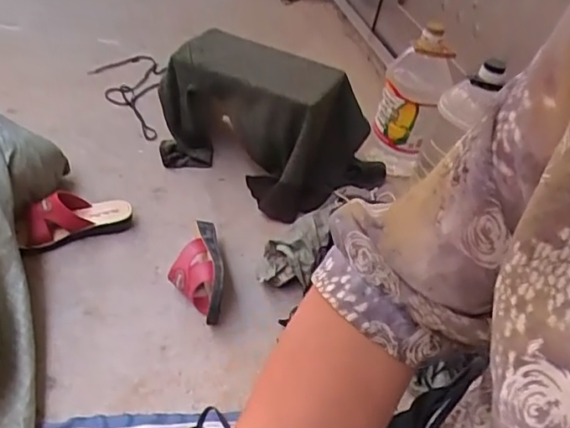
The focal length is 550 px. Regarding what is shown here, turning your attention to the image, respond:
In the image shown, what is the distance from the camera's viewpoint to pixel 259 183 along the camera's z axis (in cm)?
132.6

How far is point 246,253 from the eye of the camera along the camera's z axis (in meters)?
1.147

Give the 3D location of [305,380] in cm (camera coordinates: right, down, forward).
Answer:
(1.1, 9.0, 30.1)

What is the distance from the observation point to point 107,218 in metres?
1.095

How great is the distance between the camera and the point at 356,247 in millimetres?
307

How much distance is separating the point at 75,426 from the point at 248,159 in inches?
29.82

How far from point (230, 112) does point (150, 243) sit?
0.417 m

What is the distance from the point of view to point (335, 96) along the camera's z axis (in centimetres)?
121.3

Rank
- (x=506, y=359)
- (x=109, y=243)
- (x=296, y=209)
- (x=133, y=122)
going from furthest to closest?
(x=133, y=122)
(x=296, y=209)
(x=109, y=243)
(x=506, y=359)

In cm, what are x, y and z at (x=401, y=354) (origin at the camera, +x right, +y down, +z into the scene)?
(6.5, 7.9, 31.0)

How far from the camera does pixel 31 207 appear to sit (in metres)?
1.086

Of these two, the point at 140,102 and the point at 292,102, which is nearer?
the point at 292,102

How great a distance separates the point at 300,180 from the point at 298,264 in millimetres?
270

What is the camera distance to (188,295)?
98.7 cm

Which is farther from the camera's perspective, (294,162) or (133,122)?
(133,122)

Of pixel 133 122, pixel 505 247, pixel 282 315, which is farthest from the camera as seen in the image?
pixel 133 122

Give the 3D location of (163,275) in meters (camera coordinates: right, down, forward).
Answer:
(-0.230, 0.117, 1.054)

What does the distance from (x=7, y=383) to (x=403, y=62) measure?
104.4 cm

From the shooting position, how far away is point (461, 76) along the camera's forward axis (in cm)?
130.2

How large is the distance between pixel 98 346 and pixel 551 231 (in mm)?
833

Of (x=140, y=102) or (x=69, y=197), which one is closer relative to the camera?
(x=69, y=197)

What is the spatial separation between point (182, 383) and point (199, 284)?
17.6 cm

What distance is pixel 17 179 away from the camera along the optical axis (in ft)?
3.450
